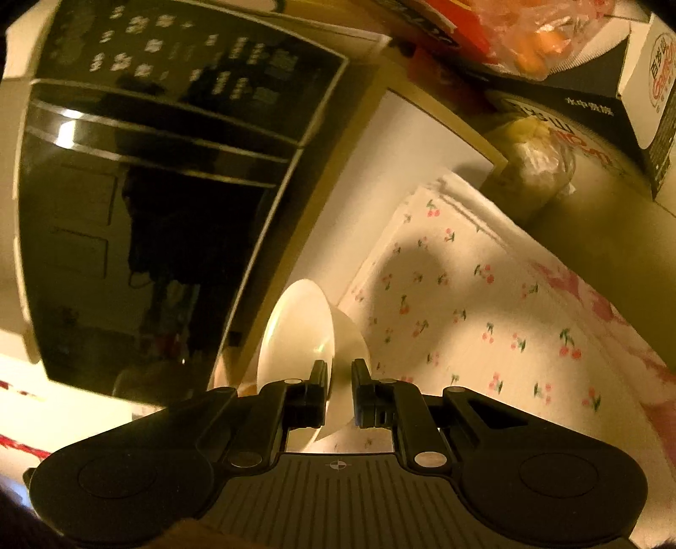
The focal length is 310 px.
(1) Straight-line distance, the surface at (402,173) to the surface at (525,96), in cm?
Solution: 24.1 centimeters
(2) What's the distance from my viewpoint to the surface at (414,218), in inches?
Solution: 10.7 inches
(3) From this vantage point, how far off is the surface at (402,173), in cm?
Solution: 29.8 centimeters
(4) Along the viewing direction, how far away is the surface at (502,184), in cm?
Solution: 40.4 centimeters
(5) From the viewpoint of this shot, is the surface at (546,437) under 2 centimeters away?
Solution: No
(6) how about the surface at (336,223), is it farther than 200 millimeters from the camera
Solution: Yes
